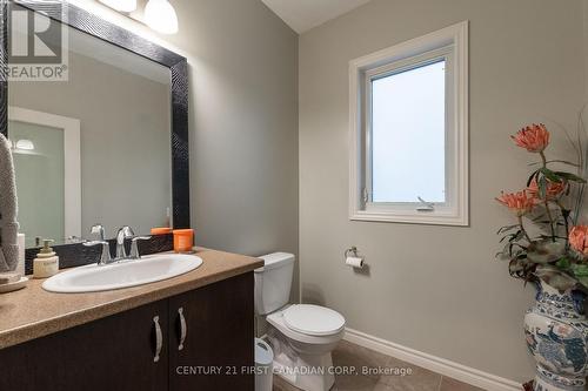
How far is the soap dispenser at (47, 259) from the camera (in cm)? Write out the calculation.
Edge pixels: (45, 239), (45, 278)
Real size ≈ 14.0 cm
Size in pixels = 278 - 239 = 39 px
Focal length ≈ 270 px
Depth = focal length * real size / size in pixels = 270 * 14.0 / 39 = 96.9 cm
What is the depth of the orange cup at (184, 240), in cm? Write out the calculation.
Edge pixels: (183, 228), (183, 252)
Real size ≈ 12.3 cm
Size in pixels = 252 - 228 = 24 px
Depth = focal length * real size / size in pixels = 270 * 12.3 / 24 = 138.4 cm
